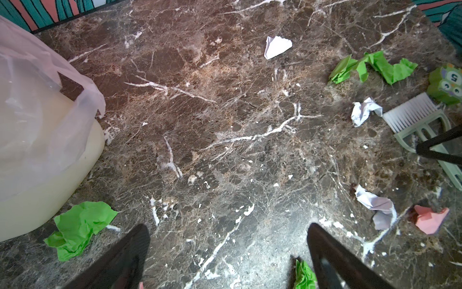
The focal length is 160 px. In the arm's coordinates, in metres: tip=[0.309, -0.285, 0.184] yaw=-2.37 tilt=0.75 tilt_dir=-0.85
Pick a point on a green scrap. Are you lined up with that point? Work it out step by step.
Green scrap: at (80, 223)
Going straight down, the gripper lands at: (219, 207)
Offset right in the image ~ -0.193 m
Offset up in the image ~ -0.016 m
Image right, in the arm's axes = (cos(yaw), sin(yaw)) = (cos(-2.37), sin(-2.37)) = (-0.717, -0.697)
Image up, in the arm's axes = (-sin(yaw), cos(yaw)) = (0.697, -0.717)
Move = offset right * image right + offset up * image up = -0.193 * (-0.717, -0.697) + (-0.016) * (0.697, -0.717) = (0.127, 0.146) m
Target = tip + move = (0.309, -0.285) + (0.127, 0.146) = (0.436, -0.139) m
Distance to move = sqrt(0.127**2 + 0.146**2) = 0.194 m
Lined up (within 0.02 m)? 0.194 >= 0.02, so no
